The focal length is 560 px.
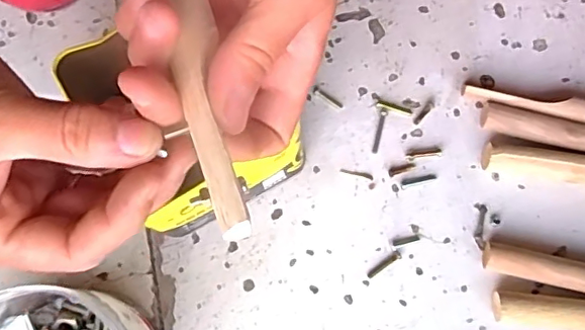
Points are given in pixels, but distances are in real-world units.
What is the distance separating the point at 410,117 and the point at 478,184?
69 mm

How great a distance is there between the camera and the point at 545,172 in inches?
15.27

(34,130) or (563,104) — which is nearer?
(34,130)

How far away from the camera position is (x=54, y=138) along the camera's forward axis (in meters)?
0.19

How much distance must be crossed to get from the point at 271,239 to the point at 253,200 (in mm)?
30

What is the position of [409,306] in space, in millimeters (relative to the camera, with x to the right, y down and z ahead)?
(81, 97, 381)

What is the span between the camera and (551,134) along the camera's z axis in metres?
0.39

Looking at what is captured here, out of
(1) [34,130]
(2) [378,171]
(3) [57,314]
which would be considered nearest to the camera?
(1) [34,130]

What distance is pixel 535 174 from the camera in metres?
0.39

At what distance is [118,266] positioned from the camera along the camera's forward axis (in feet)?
1.29

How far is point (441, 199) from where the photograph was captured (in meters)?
0.40

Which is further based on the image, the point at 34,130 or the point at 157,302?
the point at 157,302

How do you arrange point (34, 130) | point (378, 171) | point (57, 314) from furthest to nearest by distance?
point (378, 171) → point (57, 314) → point (34, 130)

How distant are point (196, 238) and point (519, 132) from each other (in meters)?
0.24

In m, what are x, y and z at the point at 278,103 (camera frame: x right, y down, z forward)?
(-0.005, -0.025, 0.234)

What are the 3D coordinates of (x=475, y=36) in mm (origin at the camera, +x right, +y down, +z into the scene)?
(140, -97, 425)

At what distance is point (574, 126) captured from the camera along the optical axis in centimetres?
38.5

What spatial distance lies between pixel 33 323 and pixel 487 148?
0.32 m

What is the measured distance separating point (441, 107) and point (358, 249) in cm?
12.2

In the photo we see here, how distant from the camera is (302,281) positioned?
1.268 ft

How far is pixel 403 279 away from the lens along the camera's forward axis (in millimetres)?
385

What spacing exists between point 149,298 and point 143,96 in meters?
0.23
